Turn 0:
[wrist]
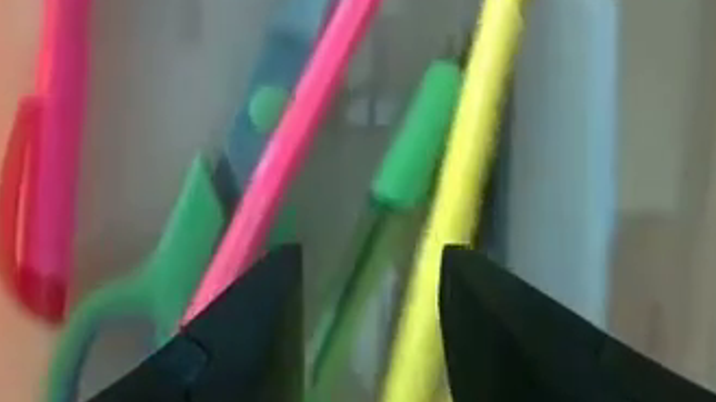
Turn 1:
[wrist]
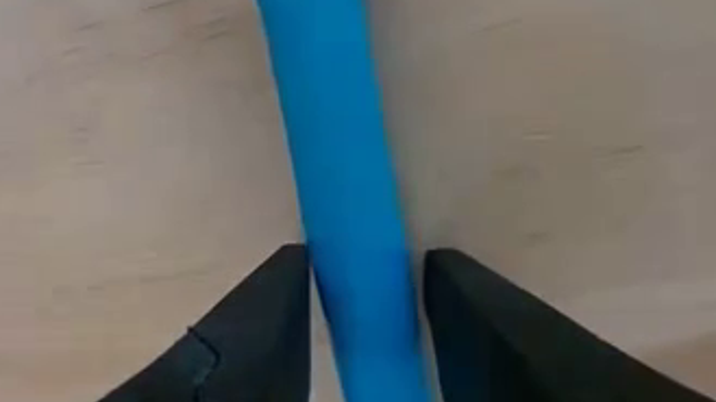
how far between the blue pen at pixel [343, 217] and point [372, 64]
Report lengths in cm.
about 2.0 cm
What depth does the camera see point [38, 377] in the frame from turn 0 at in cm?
about 16.1 cm
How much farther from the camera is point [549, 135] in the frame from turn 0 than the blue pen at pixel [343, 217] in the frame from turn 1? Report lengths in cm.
8.1 cm
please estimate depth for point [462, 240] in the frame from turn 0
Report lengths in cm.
about 15.9 cm
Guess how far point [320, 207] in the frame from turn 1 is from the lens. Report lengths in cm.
about 9.2 cm
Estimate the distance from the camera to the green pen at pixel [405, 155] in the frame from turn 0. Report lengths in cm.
about 15.7 cm
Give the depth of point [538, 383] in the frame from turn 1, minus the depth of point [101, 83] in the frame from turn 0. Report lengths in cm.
-9.0 cm
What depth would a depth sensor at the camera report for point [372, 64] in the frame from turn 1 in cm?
about 8.7 cm
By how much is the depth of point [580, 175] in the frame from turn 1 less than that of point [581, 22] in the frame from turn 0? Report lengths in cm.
7.3 cm
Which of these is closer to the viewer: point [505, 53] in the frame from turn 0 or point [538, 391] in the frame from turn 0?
point [538, 391] in the frame from turn 0
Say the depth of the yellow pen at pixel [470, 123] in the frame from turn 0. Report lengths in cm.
about 15.4 cm
